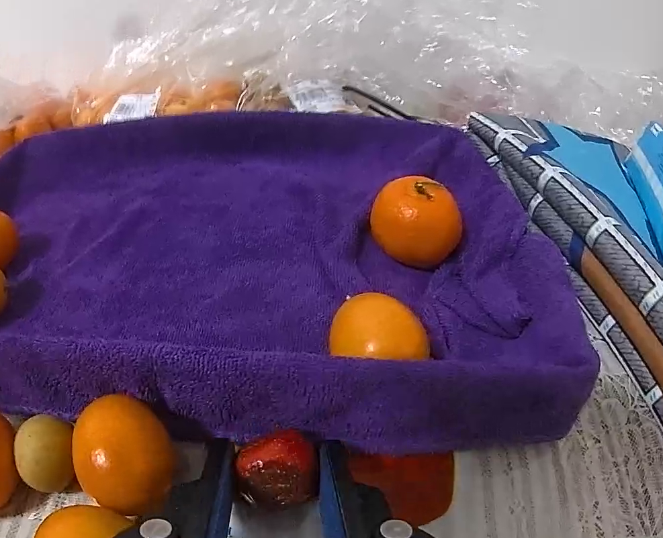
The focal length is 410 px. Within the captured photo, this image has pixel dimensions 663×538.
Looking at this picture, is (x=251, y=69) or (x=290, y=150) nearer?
(x=290, y=150)

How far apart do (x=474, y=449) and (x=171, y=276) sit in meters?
0.14

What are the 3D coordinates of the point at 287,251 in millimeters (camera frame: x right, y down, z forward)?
(-21, -8, 193)

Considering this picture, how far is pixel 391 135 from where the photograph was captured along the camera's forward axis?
0.851ft

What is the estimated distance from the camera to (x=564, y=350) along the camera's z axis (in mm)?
126

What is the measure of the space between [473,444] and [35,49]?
551mm

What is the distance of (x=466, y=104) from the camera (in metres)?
0.33

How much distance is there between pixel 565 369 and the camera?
4.36 inches

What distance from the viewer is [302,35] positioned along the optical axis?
1.097 ft

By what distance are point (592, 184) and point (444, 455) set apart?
0.20 metres

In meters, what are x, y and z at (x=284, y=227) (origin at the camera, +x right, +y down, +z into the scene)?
(-0.023, -0.021, 0.207)

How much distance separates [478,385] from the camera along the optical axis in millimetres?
108

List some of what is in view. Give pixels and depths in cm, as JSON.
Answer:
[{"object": "stemmed mandarin", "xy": [415, 229], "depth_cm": 17.5}, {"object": "dull yellow-green round fruit", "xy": [43, 453], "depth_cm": 9.1}, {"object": "glossy red strawberry", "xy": [274, 471], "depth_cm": 9.8}, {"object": "smooth orange", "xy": [378, 327], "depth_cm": 12.5}]

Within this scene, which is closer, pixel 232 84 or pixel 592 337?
pixel 592 337

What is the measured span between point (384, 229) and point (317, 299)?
4.5cm

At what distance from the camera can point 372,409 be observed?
0.11 metres

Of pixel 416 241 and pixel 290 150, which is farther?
pixel 290 150

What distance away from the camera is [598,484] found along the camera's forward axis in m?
0.12
